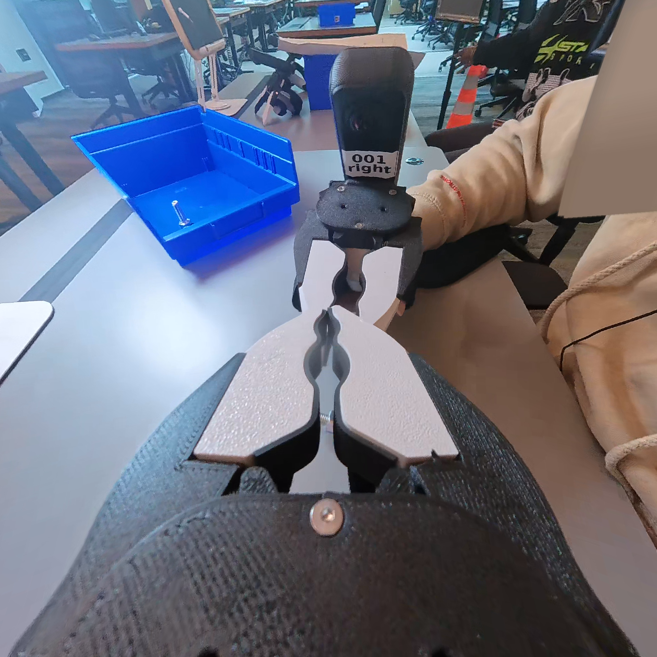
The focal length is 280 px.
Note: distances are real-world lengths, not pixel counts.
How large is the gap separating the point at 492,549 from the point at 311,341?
0.238 ft

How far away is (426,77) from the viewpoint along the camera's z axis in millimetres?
3726

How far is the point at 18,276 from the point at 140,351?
0.264m

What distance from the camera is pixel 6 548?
189mm

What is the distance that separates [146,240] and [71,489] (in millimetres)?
341

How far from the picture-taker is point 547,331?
273 millimetres

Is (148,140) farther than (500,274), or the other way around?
(148,140)

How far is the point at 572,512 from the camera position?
0.187m

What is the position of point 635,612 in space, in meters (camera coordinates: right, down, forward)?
(0.174, 0.161, 0.156)

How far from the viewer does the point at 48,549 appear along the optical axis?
0.188 meters

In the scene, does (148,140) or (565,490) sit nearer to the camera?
(565,490)

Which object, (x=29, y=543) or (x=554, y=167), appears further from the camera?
(x=554, y=167)

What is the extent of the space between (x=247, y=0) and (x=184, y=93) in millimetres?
3295

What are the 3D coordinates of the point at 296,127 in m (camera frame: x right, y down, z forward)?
(-0.095, -0.600, 0.822)

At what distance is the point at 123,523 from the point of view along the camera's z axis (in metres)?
0.052

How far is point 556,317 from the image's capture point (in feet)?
0.866

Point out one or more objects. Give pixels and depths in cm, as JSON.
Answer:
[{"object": "grey table", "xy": [124, 337], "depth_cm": 30.2}, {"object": "blue bin", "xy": [192, 178], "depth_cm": 54.8}, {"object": "white label", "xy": [370, 164], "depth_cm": 20.1}]

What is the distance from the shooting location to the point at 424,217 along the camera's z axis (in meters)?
0.303
